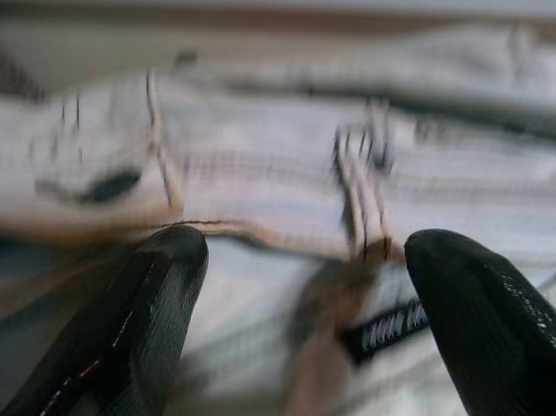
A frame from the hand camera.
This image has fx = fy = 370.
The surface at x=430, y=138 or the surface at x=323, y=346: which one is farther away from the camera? The surface at x=430, y=138.
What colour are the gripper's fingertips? The gripper's fingertips are black.
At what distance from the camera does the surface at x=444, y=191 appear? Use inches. 5 inches.
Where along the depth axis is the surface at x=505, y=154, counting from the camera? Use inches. 6 inches.
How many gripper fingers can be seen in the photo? Two gripper fingers can be seen.
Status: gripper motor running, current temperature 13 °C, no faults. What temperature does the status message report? 13 °C
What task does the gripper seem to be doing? Handling a garment
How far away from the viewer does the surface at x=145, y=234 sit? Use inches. 4 inches.
